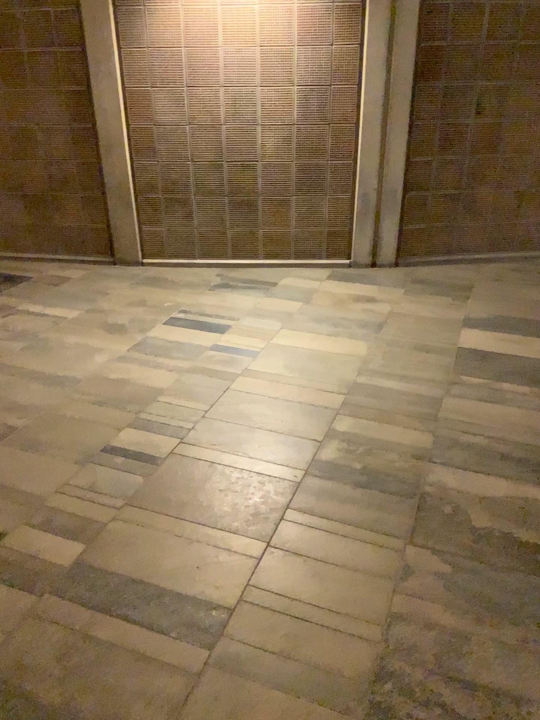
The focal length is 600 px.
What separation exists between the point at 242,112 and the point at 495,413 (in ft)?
9.19

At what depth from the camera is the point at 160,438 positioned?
8.91 feet

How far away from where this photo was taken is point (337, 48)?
13.5 feet

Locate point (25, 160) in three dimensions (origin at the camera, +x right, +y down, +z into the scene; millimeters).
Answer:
(-1873, -1475, 4598)

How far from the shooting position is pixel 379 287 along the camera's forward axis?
440 centimetres

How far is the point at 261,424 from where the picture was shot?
2.81 m

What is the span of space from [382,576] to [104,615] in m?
0.90

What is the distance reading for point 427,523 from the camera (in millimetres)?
2201

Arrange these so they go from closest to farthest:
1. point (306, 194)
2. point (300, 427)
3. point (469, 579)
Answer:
point (469, 579) → point (300, 427) → point (306, 194)

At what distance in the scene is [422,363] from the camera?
3.34m

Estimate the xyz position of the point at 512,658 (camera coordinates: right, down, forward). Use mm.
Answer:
(697, 877, 1714)

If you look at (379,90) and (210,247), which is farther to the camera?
(210,247)

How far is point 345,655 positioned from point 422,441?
45.7 inches

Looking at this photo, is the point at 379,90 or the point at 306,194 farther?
the point at 306,194

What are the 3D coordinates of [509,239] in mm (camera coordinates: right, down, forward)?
(1929, -908, 4801)

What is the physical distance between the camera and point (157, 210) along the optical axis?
4.69m

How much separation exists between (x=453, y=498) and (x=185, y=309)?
2.32m

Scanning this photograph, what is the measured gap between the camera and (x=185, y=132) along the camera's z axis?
4.39 m

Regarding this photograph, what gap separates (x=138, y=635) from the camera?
1790mm

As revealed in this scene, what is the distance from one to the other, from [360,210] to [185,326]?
1.71 m

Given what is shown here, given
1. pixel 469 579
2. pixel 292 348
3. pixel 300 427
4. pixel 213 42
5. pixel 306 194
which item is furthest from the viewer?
pixel 306 194

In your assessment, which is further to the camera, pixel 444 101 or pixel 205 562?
pixel 444 101

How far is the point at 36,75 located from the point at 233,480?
3487 mm
